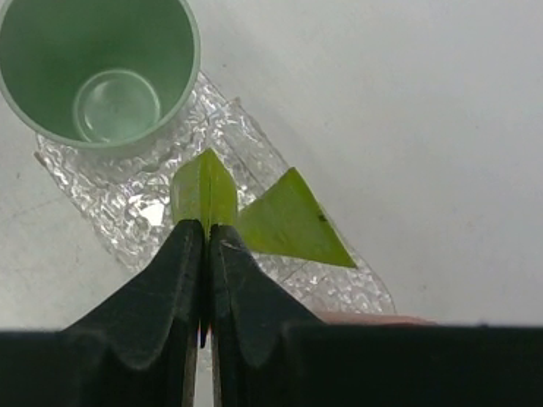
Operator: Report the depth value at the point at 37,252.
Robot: Roughly 350mm from the viewpoint.
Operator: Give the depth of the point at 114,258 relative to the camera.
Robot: 359mm or so.
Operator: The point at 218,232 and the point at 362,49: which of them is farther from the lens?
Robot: Looks like the point at 362,49.
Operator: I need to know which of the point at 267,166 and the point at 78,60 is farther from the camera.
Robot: Looks like the point at 267,166.
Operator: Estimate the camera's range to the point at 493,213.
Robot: Around 407mm.
